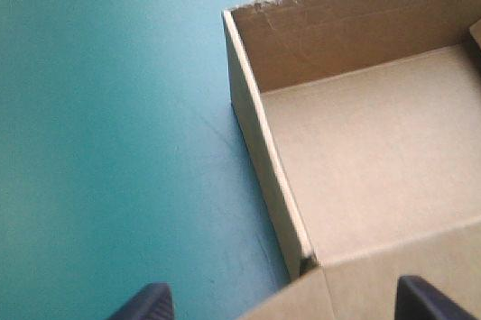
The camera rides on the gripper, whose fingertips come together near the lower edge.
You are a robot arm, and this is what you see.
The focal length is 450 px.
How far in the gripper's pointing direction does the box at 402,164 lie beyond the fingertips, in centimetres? Roughly 25.0cm.
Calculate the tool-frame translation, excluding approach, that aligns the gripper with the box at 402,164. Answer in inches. Right 4.0in; down 1.4in.
